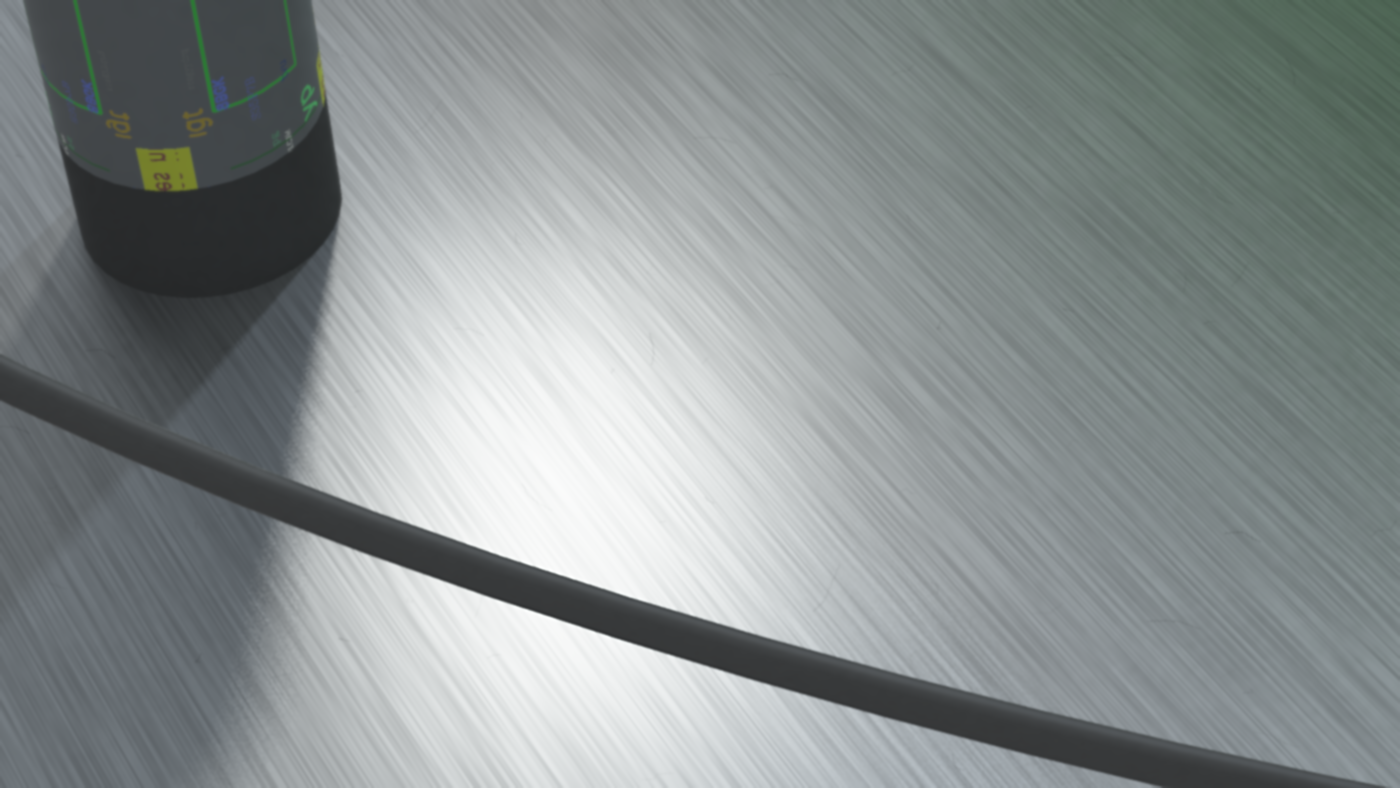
(1) which is deeper the spot at pixel [1222, 753] or the spot at pixel [1061, 436]
Solution: The spot at pixel [1061, 436].
(2) Along the viewing direction, how far away is the spot at pixel [578, 567]?
Solution: 741 millimetres.
(3) is the camera less than 420 millimetres away from the spot at pixel [316, 126]
Return a boolean.
Solution: False
(4) How far off is the spot at pixel [207, 107] from whoever took this picture?
Solution: 772 millimetres.
(5) Can you tell how far the spot at pixel [213, 211] is from the camera?
Solution: 796 millimetres.
(6) distance from camera to the spot at pixel [123, 173]?
Solution: 788 millimetres.
